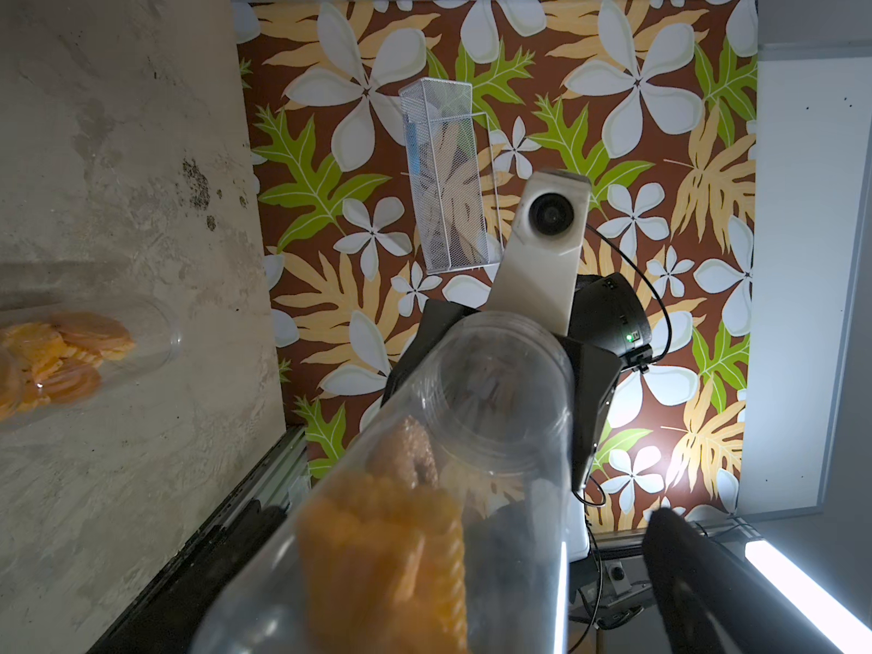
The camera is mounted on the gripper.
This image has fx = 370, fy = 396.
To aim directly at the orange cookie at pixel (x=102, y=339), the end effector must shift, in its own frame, down.
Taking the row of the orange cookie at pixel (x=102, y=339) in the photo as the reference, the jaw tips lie below it.
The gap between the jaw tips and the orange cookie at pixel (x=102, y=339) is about 31.6cm.
